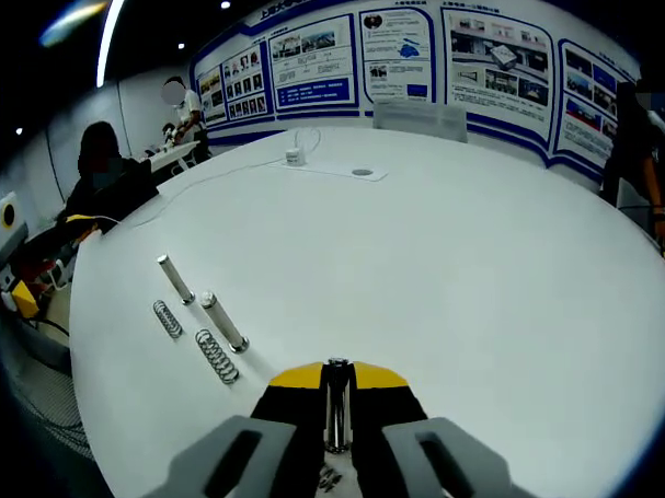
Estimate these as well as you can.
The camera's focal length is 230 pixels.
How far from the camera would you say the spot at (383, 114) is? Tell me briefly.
Maybe 900 mm.

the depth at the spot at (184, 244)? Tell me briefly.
Roughly 293 mm.

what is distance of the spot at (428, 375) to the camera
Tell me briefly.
131 mm or so.

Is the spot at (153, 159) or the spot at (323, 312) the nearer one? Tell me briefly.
The spot at (323, 312), I think.

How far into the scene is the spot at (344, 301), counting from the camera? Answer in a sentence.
I'd estimate 194 mm.

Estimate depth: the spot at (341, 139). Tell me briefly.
743 mm from the camera.

